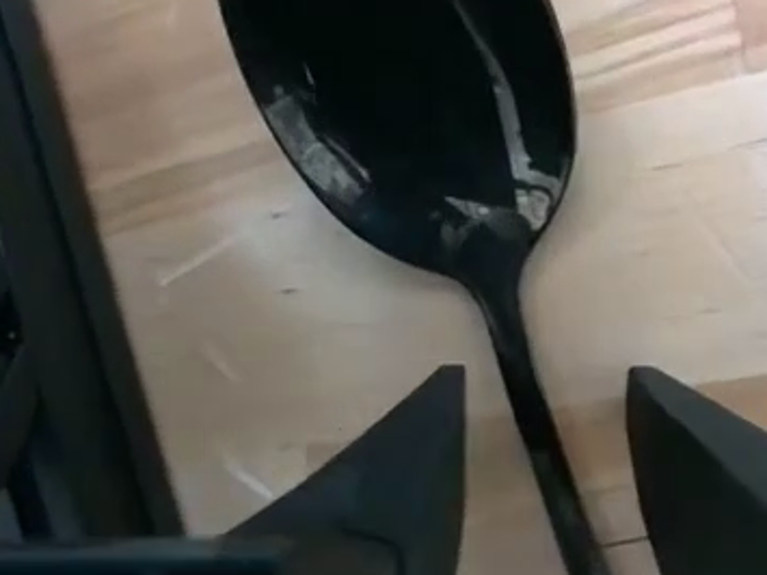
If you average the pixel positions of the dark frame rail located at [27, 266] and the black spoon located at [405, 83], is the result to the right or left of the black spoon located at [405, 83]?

left

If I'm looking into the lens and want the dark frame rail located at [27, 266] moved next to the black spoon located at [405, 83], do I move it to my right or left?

left

